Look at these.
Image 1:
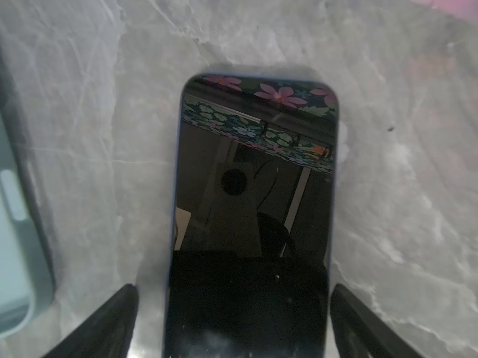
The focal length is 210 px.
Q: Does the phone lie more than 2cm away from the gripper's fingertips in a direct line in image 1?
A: No.
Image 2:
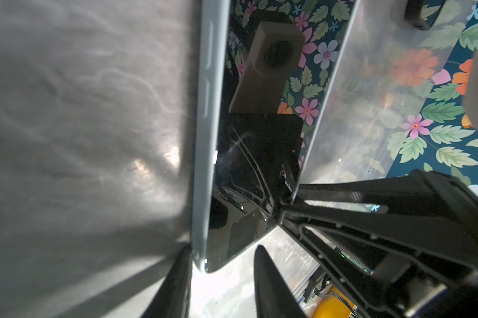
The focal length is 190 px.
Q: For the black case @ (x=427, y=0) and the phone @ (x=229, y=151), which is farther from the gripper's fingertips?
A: The black case.
